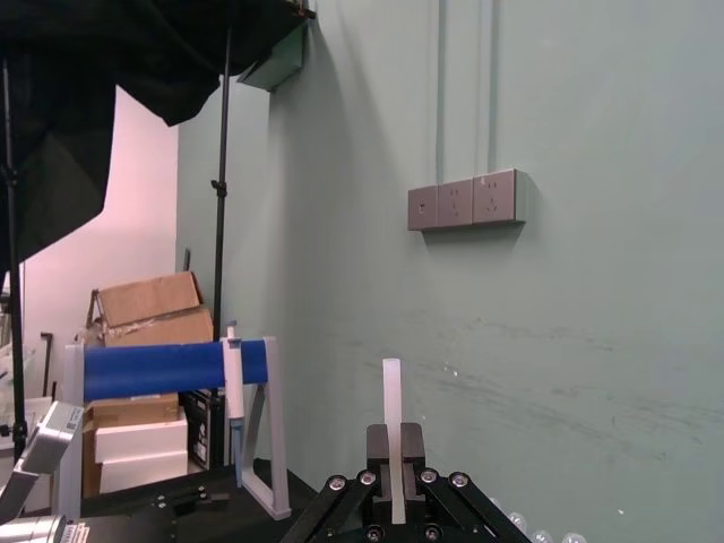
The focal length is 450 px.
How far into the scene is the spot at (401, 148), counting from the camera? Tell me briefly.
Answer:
Roughly 1.01 m from the viewpoint.
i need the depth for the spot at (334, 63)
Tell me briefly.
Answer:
Roughly 1.24 m.
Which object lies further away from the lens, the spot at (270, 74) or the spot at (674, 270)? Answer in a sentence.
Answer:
The spot at (270, 74), it's more distant.
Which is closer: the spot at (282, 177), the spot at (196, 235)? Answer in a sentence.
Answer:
It looks like the spot at (282, 177) is nearer.
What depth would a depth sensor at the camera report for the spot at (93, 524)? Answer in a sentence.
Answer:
I'd say 0.42 m.
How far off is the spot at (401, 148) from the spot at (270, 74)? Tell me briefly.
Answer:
Roughly 0.67 m.
